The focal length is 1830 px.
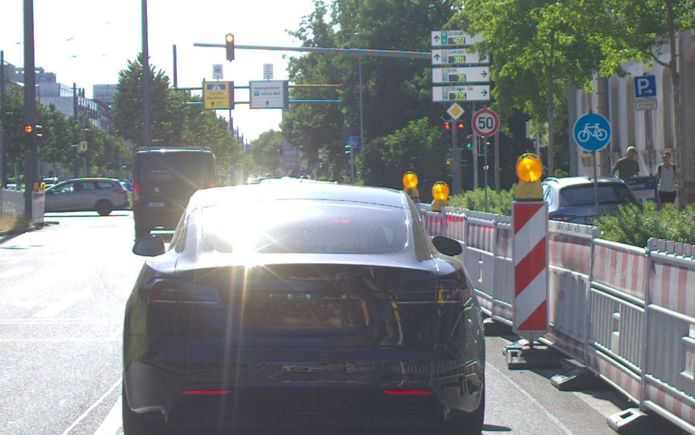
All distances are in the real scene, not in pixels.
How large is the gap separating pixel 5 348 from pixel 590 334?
5.25m

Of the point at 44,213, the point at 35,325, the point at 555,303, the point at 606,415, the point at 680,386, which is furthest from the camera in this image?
the point at 44,213

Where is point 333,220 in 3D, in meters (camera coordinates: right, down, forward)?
(-0.08, 0.02, 9.78)

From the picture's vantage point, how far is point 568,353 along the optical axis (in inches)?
563

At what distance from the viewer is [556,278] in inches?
572

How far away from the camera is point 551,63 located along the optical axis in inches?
1467

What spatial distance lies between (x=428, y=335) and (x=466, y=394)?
14.1 inches

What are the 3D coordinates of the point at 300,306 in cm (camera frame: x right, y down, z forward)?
(-22, 42, 873)

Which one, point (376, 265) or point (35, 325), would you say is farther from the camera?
point (35, 325)

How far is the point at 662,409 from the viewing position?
34.8ft

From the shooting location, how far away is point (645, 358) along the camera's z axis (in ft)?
37.1

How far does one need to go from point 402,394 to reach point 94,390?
4012mm

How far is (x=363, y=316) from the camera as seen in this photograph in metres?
9.05

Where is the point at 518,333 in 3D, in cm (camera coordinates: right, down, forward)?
(137, 92, 1457)

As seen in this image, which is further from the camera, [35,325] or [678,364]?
[35,325]

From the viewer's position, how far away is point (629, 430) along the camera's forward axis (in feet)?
34.7

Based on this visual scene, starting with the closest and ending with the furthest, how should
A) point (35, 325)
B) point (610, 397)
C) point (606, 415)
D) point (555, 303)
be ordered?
point (606, 415) → point (610, 397) → point (555, 303) → point (35, 325)

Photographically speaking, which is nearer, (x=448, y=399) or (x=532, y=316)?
(x=448, y=399)

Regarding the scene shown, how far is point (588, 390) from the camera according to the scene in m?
12.7

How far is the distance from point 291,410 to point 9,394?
3.89m

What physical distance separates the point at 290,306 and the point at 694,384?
237 centimetres

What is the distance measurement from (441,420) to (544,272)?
559cm

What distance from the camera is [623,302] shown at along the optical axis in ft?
39.8
